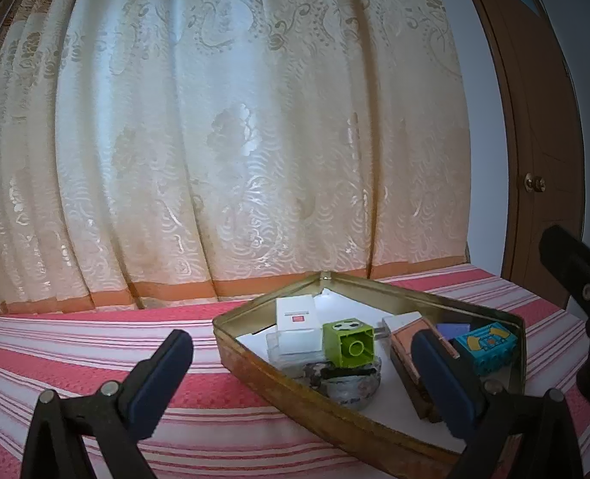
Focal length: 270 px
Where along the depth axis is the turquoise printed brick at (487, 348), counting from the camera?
~18.0 cm
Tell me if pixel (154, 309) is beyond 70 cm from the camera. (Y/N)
N
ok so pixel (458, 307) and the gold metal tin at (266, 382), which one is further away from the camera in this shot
Pixel (458, 307)
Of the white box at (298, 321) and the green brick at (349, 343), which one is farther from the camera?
The white box
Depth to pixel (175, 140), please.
~34.2 cm
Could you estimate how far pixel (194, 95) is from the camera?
~34.5 cm
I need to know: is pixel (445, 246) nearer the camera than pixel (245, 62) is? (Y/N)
N
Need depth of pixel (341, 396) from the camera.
~17.2 cm
